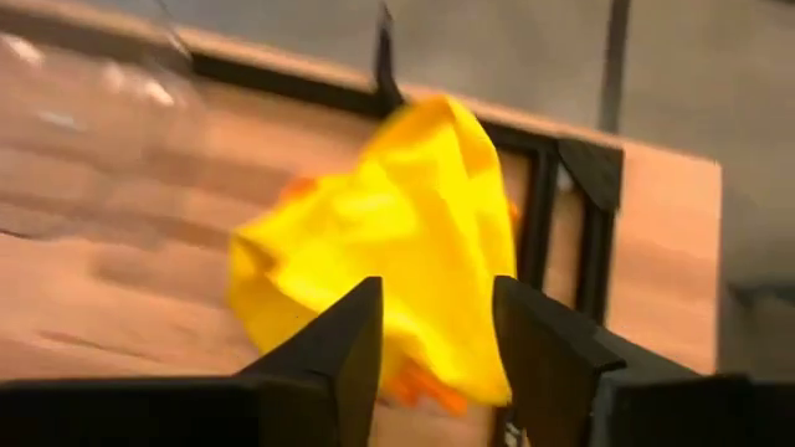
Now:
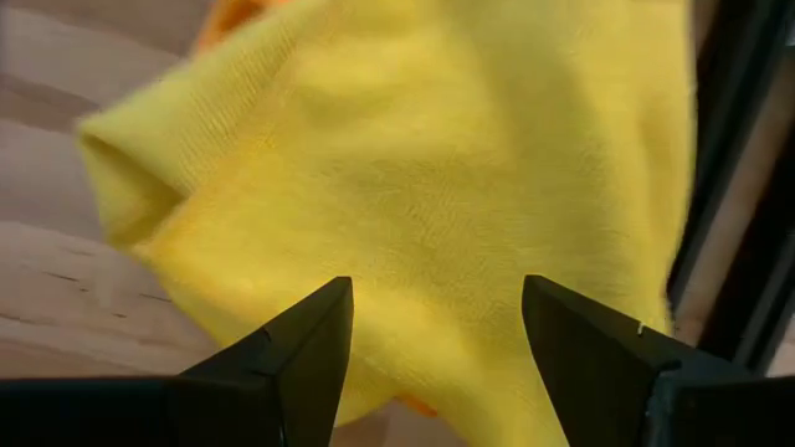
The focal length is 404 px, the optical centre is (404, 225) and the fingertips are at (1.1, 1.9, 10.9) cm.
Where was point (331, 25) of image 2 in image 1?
[347, 185]
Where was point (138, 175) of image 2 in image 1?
[256, 256]
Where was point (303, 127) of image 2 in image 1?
[335, 230]
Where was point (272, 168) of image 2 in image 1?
[320, 248]
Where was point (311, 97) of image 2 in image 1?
[338, 217]
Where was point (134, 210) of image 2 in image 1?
[251, 274]
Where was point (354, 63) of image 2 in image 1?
[358, 201]
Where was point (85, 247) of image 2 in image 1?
[199, 311]
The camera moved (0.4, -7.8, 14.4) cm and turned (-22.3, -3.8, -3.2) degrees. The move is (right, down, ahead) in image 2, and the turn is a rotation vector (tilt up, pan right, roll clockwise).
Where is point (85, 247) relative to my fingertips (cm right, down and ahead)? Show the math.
Same point in image 1: (199, 311)
Lens distortion: small
With the camera's turn undone = (199, 311) rotated by (22.3, 3.8, 3.2) degrees = (232, 141)
Disparity in x = 232 − 85 = 147 px
Pixels from centre = 232 − 404 = -172 px
Depth = (focal length × move right − pixels from centre × move ahead) / disparity = (404 × 0.4 − (-172) × 14.4) / 147 = (161.6 − (-2476.8)) / 147 = 2638.4 / 147 = 17.9 cm
Right of the camera ≈ -14.4 cm
Down from the camera ≈ 1.0 cm
Offset = (right, down, depth) − fingertips = (-14.4, 1.0, 17.9) − (1.1, 1.9, 10.9) = (-15.5, -0.9, 7.0) cm
Between the fingers? no
